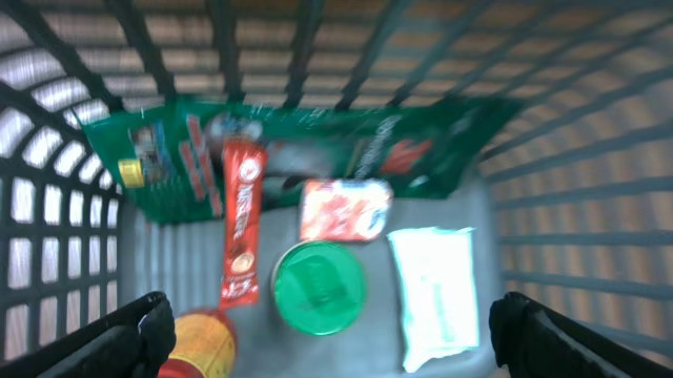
tool tip to the green lid along axis (metres) = 0.117
sideways move to the green lid (metres; count right as positive) = -0.012
